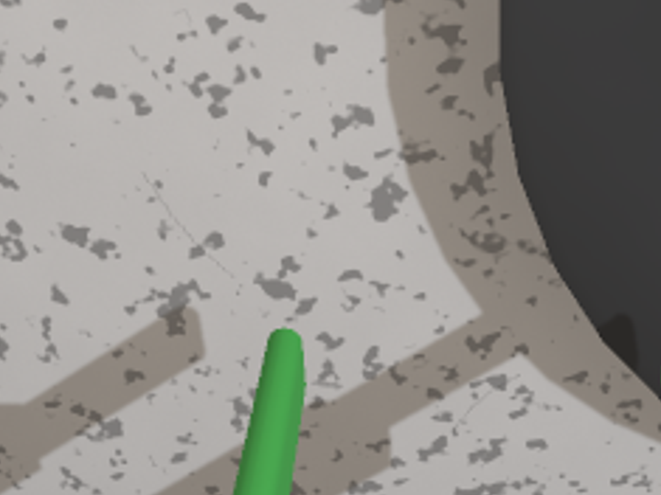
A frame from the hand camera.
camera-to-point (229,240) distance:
16.6 cm
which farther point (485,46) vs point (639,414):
point (639,414)
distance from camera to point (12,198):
16.6 cm
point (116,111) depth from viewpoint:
15.4 cm
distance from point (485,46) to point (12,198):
9.9 cm
